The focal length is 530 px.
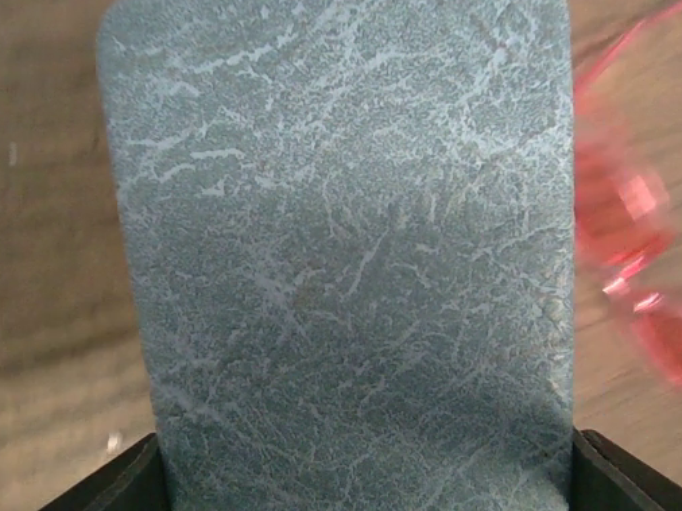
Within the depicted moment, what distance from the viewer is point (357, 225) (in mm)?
72

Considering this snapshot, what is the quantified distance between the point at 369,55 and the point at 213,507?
0.199ft

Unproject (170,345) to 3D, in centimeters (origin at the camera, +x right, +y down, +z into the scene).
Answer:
(-2.4, 1.3, 7.7)

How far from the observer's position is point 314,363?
0.075 meters

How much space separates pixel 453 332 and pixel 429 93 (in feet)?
0.107

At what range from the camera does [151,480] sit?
0.075 metres

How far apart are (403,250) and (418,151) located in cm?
1.3

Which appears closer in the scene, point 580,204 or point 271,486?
point 271,486

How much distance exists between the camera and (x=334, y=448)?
0.077m

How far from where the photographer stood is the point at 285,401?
0.250ft

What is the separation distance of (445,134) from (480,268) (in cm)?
1.9

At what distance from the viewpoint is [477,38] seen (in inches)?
2.70

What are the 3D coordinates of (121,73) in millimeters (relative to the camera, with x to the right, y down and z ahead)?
(-29, -24, 71)

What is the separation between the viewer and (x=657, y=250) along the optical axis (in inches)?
8.64

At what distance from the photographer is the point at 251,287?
0.074 meters

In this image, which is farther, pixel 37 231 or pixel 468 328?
pixel 37 231

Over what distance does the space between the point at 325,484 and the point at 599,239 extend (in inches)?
7.16

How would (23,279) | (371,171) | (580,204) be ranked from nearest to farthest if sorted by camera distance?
(371,171) < (23,279) < (580,204)

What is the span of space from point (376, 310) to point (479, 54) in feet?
0.121

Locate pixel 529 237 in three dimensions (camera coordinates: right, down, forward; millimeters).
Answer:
(26, -2, 72)

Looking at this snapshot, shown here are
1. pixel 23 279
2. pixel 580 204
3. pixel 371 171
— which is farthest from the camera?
pixel 580 204

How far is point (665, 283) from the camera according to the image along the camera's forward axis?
22.7 centimetres

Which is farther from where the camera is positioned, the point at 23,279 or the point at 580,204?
the point at 580,204
